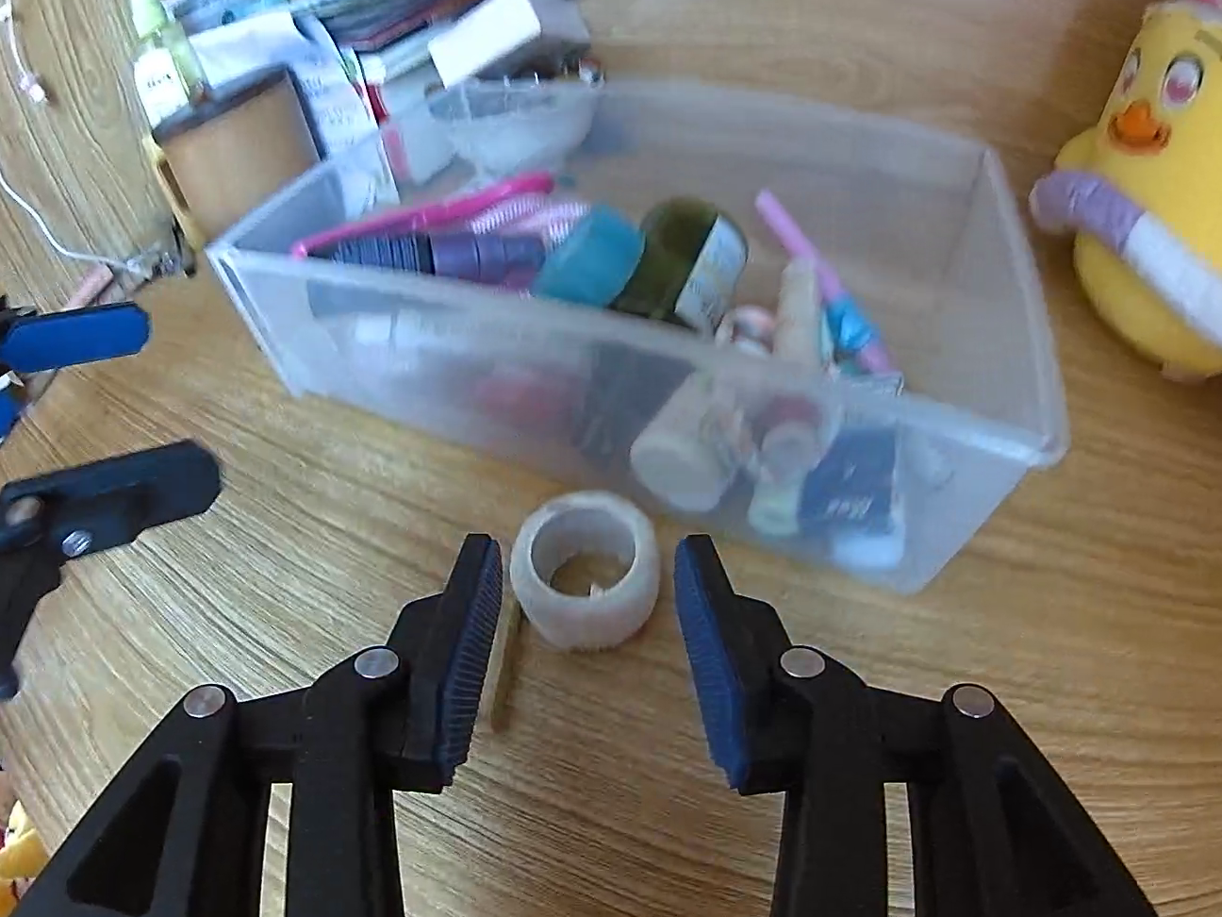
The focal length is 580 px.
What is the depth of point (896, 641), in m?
0.135
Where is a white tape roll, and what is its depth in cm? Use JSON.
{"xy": [586, 523], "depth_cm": 15.6}
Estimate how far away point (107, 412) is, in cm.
25.1
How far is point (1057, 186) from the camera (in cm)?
17.6
